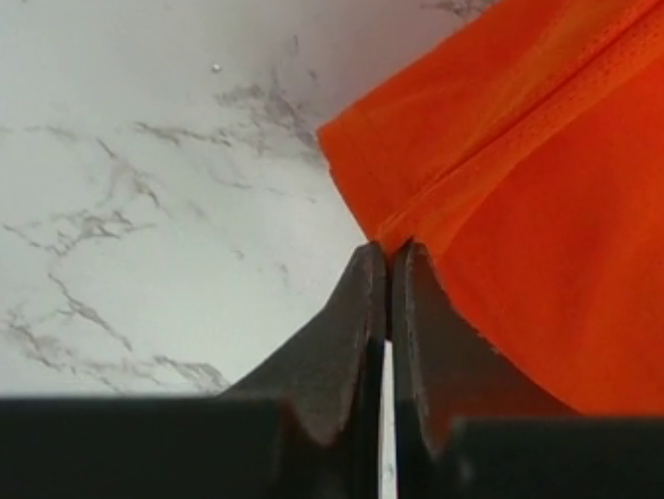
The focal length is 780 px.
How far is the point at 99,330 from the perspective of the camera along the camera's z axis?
280 millimetres

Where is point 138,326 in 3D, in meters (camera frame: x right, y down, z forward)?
(-0.066, 0.026, 0.278)

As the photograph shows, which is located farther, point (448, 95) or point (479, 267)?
point (479, 267)

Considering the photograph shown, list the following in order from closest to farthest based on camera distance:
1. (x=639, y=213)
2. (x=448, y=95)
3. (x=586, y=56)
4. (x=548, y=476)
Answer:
(x=548, y=476) → (x=586, y=56) → (x=448, y=95) → (x=639, y=213)

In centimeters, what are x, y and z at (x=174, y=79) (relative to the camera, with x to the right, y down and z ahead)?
(-5.0, -5.4, 24.8)

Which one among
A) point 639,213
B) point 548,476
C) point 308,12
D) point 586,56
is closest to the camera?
point 548,476

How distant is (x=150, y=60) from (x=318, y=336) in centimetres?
17.2

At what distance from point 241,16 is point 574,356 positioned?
14.4 cm

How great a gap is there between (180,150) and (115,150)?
2.2 cm

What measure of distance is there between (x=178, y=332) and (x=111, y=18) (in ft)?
0.353

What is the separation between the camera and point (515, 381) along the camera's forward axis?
85mm

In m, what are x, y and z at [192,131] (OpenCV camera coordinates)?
(-0.045, -0.039, 0.253)

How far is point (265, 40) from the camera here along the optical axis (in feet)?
0.790

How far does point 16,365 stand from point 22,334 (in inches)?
0.50

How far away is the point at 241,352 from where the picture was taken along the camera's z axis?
277 millimetres

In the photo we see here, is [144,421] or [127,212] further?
[127,212]

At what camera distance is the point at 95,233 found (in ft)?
0.880

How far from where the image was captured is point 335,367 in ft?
0.297

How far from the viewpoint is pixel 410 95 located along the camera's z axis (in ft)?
0.611

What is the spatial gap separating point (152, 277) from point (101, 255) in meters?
0.019

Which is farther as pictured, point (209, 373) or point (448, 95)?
point (209, 373)

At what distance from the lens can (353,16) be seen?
9.26 inches

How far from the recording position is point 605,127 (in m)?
0.207
